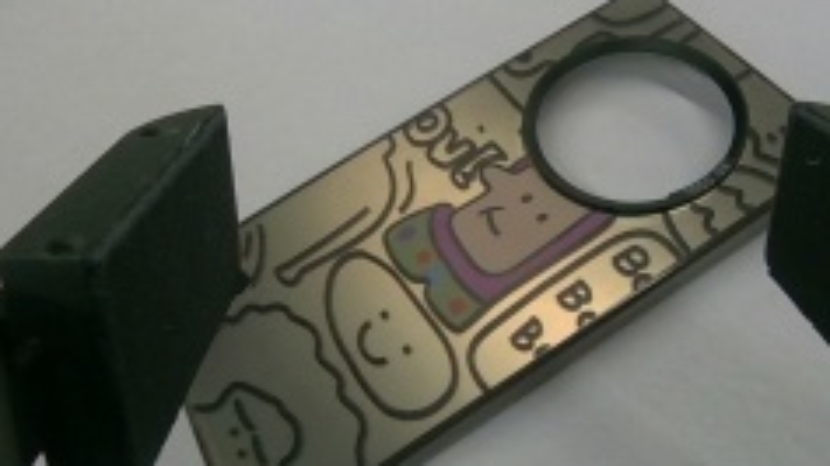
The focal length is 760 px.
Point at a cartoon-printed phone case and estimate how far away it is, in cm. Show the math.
Position in the image: (439, 264)
Edge pixels: (197, 430), (743, 63)
Size in the image = √((743 - 197)² + (430 - 63)²) = 658 px
Actual size ≈ 16.2 cm
Depth = focal length × actual size / size in the image = 760 × 16.2 / 658 = 18.7 cm
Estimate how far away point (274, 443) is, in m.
0.166
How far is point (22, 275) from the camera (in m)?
0.069
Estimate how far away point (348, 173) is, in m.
0.203
